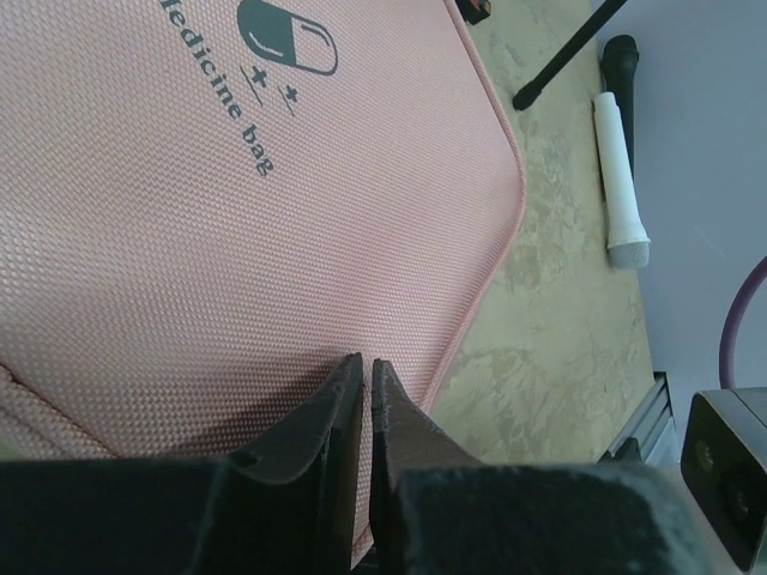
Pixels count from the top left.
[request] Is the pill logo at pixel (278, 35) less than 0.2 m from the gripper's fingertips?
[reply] Yep
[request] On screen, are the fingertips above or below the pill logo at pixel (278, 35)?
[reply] Below
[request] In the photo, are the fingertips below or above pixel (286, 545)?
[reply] Above
